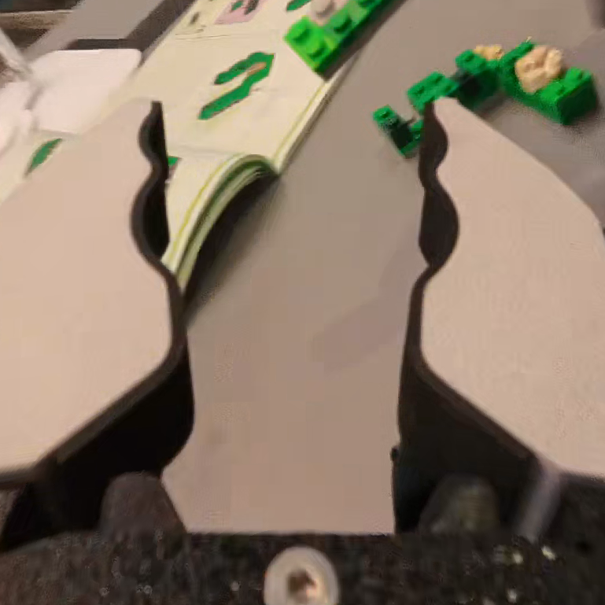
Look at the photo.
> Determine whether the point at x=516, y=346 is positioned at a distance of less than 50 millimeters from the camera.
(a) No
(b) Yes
a
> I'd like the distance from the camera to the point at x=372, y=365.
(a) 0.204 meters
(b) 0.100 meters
a
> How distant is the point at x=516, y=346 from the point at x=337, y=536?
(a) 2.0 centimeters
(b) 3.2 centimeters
b
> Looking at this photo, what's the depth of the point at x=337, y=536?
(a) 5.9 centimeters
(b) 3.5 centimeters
a
